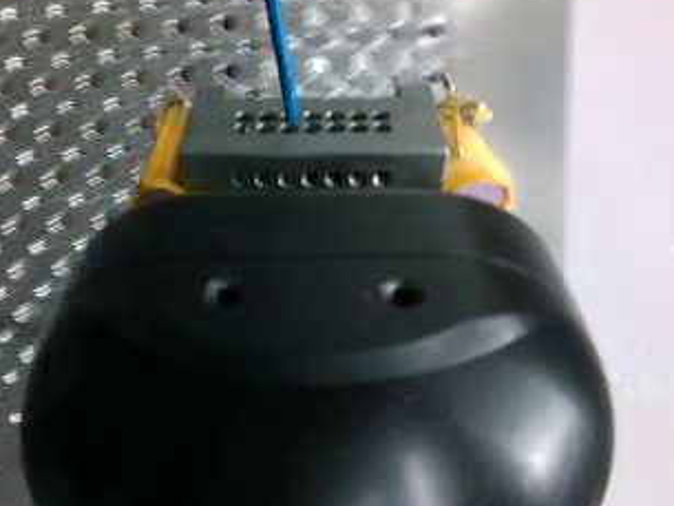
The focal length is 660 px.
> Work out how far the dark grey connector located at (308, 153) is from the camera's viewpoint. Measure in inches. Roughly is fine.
5 inches, roughly.
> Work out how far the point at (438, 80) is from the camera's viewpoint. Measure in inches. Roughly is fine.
12 inches, roughly.
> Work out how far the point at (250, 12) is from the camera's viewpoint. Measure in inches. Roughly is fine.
11 inches, roughly.
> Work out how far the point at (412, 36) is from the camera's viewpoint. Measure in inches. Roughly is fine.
12 inches, roughly.
